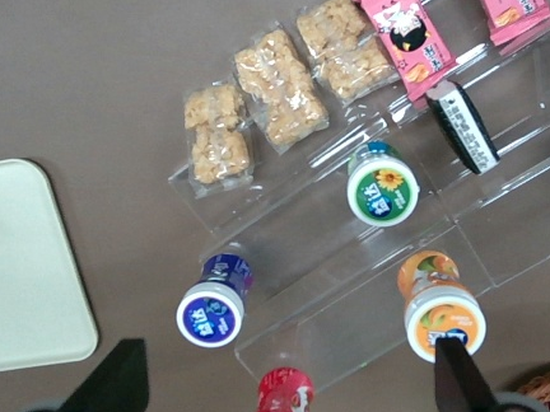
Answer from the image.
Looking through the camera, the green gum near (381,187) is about 38.0 centimeters away.
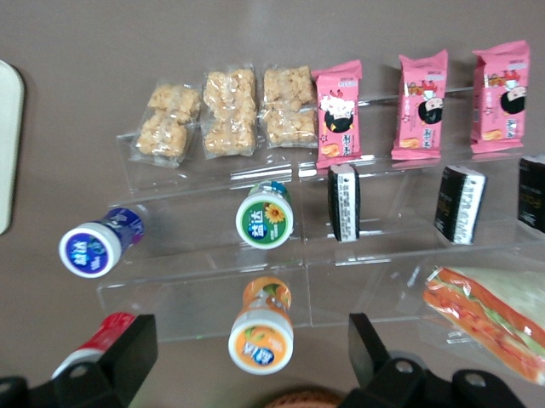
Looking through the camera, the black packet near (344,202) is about 33.9 centimeters away.
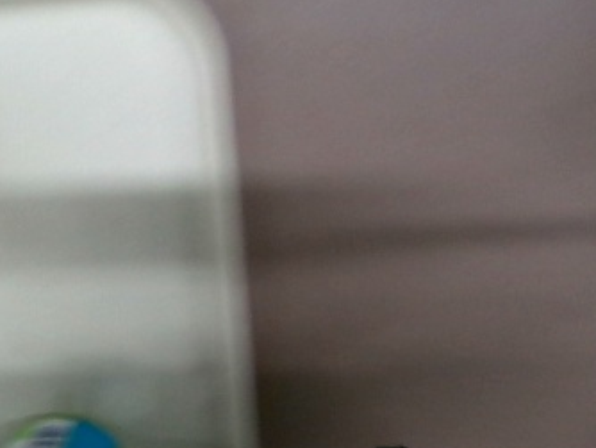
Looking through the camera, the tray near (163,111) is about 23.9 centimeters away.
